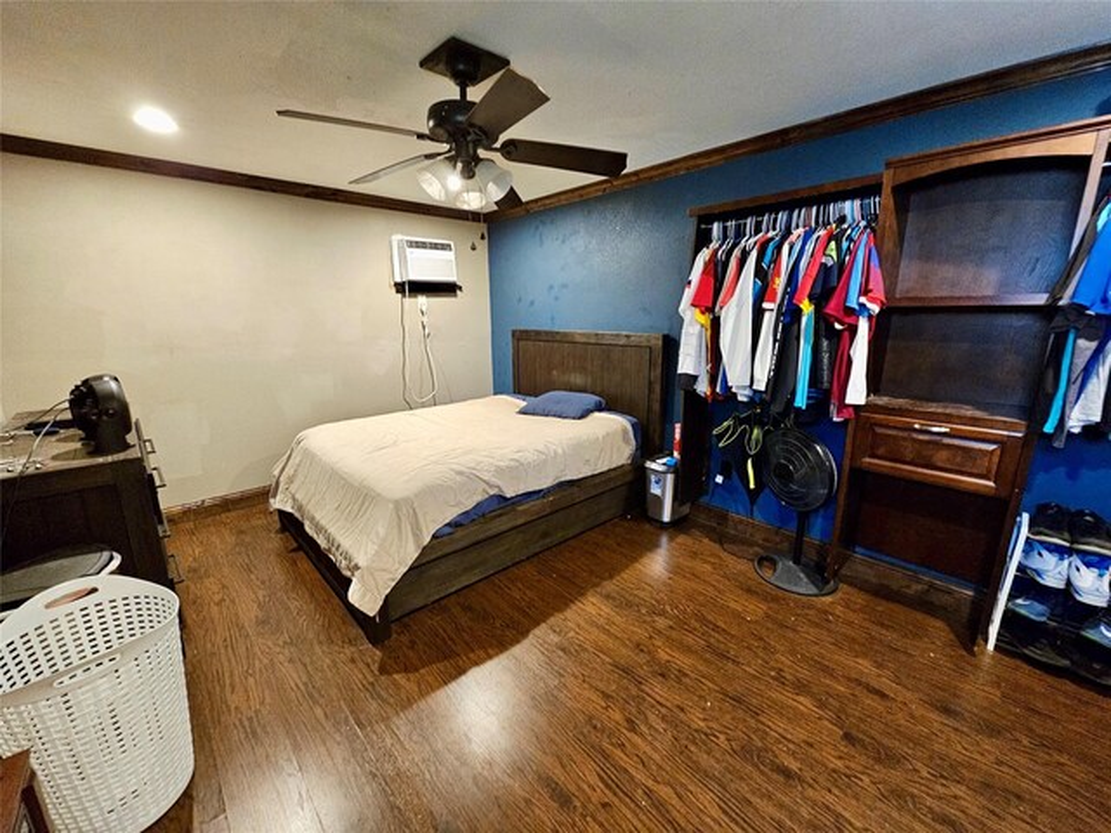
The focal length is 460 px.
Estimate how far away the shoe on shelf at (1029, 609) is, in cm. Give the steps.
Edges: (1008, 600), (1049, 615)
Real size ≈ 18.6 cm
Apparent size = √((1049 - 1008)² + (615 - 600)²) = 44 px
Depth = focal length × real size / apparent size = 460 × 18.6 / 44 = 194.5 cm
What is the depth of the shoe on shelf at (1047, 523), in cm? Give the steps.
Edges: (1029, 523), (1071, 523)
Real size ≈ 17.2 cm
Apparent size = 1071 - 1029 = 42 px
Depth = focal length × real size / apparent size = 460 × 17.2 / 42 = 188.4 cm
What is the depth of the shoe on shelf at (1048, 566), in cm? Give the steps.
Edges: (1019, 560), (1068, 571)
Real size ≈ 20.3 cm
Apparent size = √((1068 - 1019)² + (571 - 560)²) = 50 px
Depth = focal length × real size / apparent size = 460 × 20.3 / 50 = 186.8 cm
